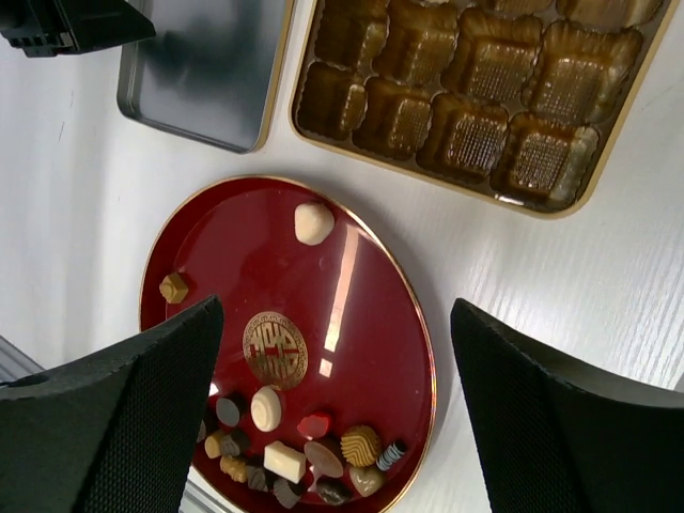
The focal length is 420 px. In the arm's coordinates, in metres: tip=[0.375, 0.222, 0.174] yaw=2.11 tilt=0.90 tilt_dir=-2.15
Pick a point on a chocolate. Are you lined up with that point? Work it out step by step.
Chocolate: at (324, 453)
Where the gripper would land if it went straight down: (449, 265)
Error right in the picture ≈ -0.090 m
Error up in the picture ≈ -0.155 m
Picture right, in the arm's axes = (cos(yaw), sin(yaw)) = (cos(2.11), sin(2.11)) = (-0.513, 0.858)
Picture up, in the arm's axes = (-sin(yaw), cos(yaw)) = (-0.858, -0.513)
Move = error right × picture right + error up × picture up = -0.090 × (-0.513, 0.858) + (-0.155) × (-0.858, -0.513) = (0.179, 0.002) m
New position = tip + move = (0.375, 0.222) + (0.179, 0.002) = (0.554, 0.224) m
Length of the move = √(0.179² + 0.002²) = 0.179 m
Lined up (within 0.02 m)? 0.179 ≥ 0.02, so no
